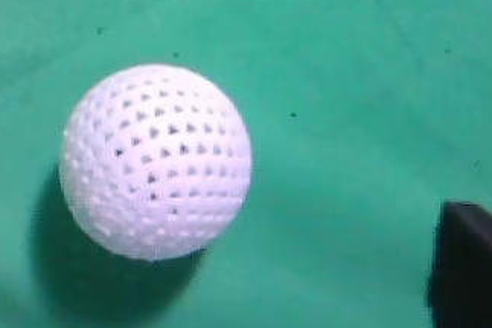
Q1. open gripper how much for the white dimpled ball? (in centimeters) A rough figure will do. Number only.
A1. 4

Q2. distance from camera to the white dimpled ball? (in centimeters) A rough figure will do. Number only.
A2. 14

